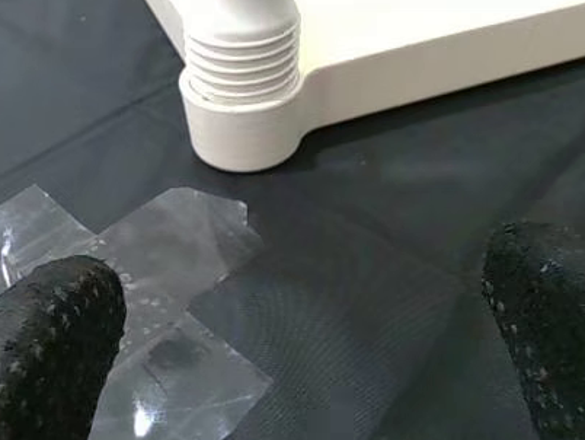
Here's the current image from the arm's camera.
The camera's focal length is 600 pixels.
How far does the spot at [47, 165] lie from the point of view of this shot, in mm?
256 mm

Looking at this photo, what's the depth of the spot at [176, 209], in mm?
235 mm

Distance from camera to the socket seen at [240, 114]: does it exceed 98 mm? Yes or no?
yes

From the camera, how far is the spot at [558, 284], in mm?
82 mm

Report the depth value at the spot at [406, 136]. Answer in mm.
272 mm

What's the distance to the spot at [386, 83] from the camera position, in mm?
261 mm

